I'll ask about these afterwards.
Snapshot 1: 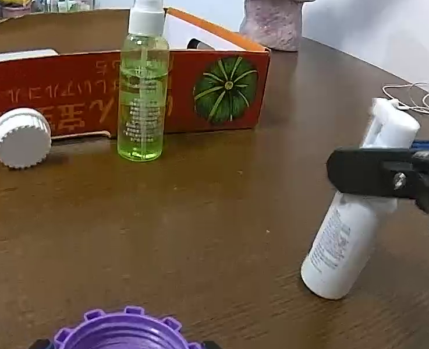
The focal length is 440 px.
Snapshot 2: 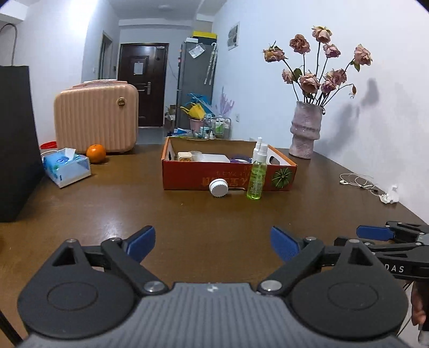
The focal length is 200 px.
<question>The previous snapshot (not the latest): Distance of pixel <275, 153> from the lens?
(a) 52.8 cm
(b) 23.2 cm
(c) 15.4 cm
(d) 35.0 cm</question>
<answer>(d)</answer>
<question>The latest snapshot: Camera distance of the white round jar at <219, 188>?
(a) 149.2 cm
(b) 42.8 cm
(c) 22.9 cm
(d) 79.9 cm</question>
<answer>(b)</answer>
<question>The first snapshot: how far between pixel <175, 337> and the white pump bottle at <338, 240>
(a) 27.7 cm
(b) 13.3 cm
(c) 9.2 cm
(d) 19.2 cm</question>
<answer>(c)</answer>
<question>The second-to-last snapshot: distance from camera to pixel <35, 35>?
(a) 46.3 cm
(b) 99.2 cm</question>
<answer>(a)</answer>
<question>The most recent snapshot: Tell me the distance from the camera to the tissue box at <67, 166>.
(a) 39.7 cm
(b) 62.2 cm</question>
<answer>(a)</answer>
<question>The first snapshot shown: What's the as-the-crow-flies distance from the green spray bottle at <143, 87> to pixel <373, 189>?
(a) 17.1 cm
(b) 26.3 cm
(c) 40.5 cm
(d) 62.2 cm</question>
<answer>(a)</answer>
